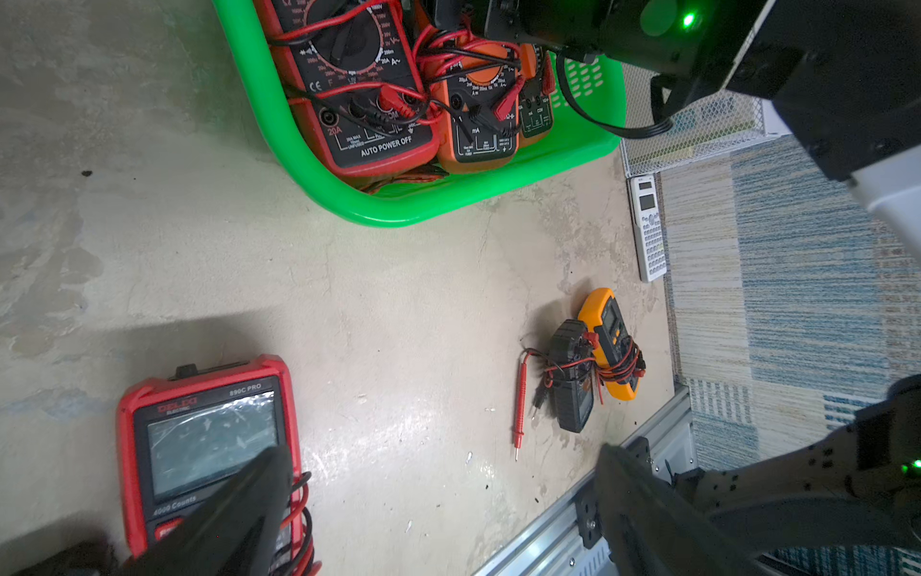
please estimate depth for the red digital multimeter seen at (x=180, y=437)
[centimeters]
It's about 16.7 cm away.

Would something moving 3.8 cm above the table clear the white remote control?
yes

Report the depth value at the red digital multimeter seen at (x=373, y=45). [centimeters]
Depth: 19.2 cm.

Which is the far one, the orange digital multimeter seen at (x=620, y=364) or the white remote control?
the white remote control

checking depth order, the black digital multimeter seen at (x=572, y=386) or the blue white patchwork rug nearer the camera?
I'd say the black digital multimeter.

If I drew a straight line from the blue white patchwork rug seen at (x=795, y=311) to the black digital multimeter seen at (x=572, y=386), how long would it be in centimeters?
The distance is about 45.4 cm.

